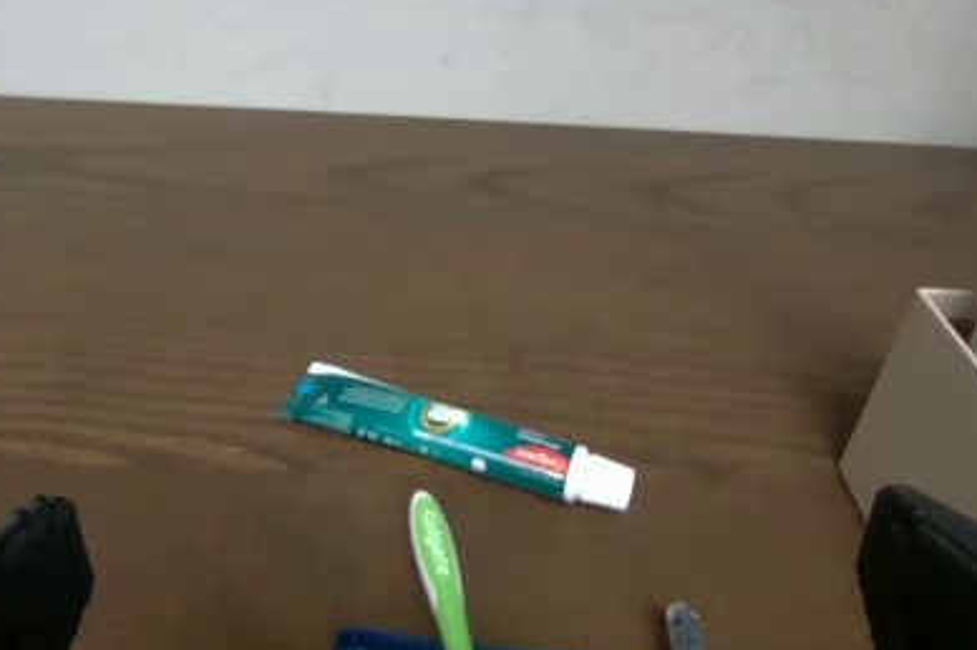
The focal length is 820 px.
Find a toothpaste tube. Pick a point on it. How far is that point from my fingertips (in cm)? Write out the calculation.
Where the fingertips would meet: pixel (445, 534), depth ≈ 9.5 cm
Toothpaste tube: pixel (343, 404), depth ≈ 33.4 cm
Ahead = object depth - fingertip depth = 33.4 - 9.5 = 23.9 cm
Right of the fingertips ≈ -4.4 cm
Down from the fingertips ≈ 3.1 cm
Distance = √(ahead² + right² + down²) = √(23.9² + (-4.4)² + 3.1²) = 24.5 cm
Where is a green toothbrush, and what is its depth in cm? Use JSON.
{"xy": [429, 527], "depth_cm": 27.8}
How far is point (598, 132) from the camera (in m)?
0.616
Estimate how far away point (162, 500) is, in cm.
30.1
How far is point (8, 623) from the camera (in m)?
0.079
